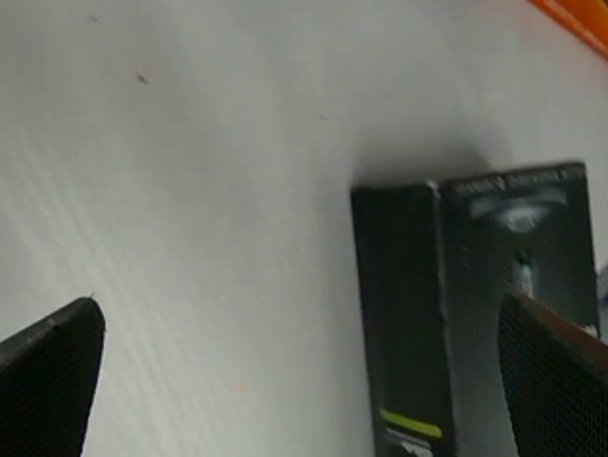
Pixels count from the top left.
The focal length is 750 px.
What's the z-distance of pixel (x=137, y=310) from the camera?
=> 0.276 m
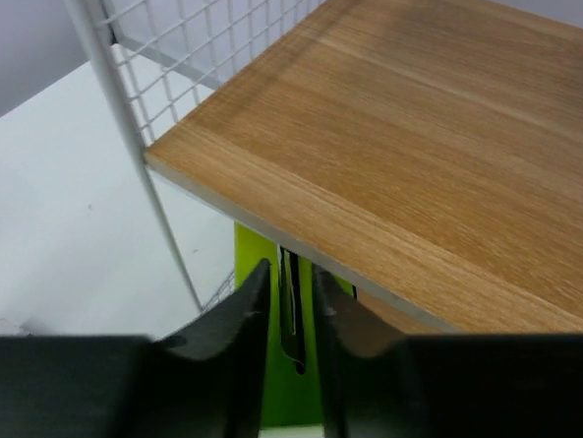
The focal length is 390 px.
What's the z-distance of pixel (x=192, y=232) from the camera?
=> 0.403 m
